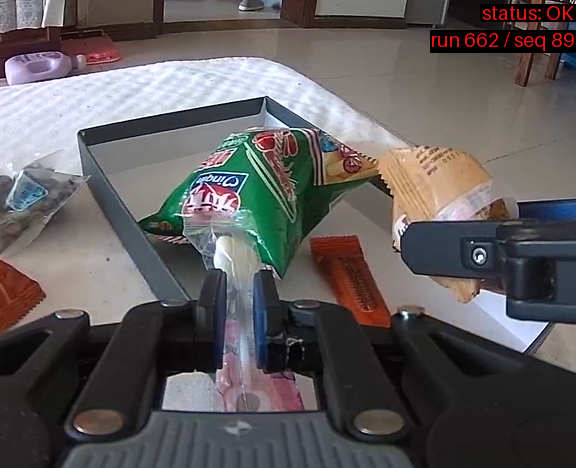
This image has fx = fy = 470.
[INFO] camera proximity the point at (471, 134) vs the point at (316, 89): The point at (316, 89).
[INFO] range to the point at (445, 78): 224 cm.
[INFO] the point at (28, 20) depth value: 149 cm.
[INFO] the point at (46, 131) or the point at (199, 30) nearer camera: The point at (46, 131).
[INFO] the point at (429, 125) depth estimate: 172 cm.
